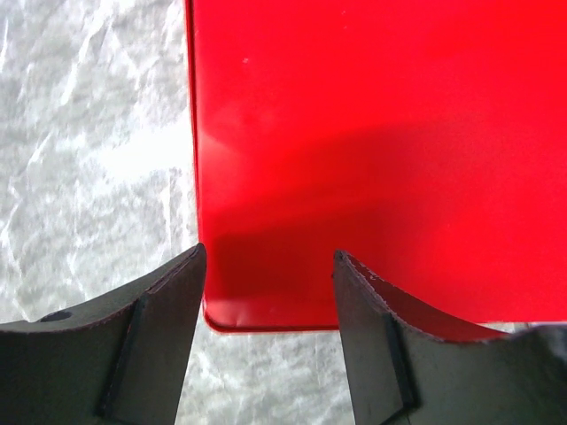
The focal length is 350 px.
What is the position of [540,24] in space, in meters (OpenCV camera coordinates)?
(0.119, -0.088, 0.159)

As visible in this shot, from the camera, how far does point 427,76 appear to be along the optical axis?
0.156 metres

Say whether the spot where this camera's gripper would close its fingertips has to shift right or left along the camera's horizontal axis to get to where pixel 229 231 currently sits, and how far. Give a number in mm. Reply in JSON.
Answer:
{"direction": "left", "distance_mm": 18}

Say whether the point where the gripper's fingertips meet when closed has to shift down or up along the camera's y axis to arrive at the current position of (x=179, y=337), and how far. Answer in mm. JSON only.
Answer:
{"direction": "down", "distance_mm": 23}

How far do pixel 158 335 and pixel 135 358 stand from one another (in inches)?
0.58

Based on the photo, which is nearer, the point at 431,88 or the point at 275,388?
the point at 431,88

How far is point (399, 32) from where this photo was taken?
0.155 metres

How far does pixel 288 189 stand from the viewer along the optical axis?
6.25 inches

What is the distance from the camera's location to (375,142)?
15.8 centimetres

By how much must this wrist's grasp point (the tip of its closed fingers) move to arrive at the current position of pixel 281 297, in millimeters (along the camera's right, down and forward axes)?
(5, 21, 10)

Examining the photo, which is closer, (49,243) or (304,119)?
(304,119)

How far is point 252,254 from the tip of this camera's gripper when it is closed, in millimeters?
11

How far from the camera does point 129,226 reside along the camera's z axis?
0.237 meters

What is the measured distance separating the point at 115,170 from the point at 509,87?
231mm

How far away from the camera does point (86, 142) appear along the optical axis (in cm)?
22.7

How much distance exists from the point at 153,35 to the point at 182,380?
0.203 meters

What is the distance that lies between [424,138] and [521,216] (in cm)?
6.3

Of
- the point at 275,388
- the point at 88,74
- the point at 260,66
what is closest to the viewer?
the point at 260,66

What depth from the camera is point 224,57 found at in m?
0.151

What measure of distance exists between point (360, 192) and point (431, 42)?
0.248 feet

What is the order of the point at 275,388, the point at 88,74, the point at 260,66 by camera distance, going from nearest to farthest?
the point at 260,66 → the point at 88,74 → the point at 275,388

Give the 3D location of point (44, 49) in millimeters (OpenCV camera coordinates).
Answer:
(-150, -105, 217)

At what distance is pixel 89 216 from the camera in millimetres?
235

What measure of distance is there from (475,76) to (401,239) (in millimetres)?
82

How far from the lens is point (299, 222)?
158 mm

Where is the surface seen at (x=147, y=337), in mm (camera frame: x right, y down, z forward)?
(-34, 31, 88)

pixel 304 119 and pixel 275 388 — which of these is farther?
pixel 275 388
